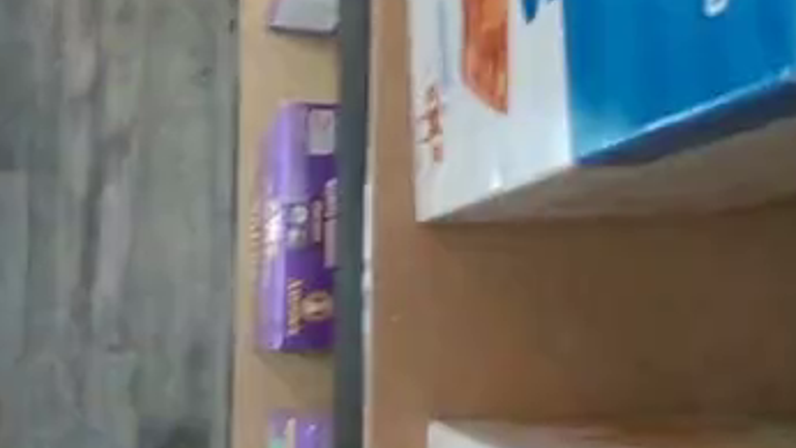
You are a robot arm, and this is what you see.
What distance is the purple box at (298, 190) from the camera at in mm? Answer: 771
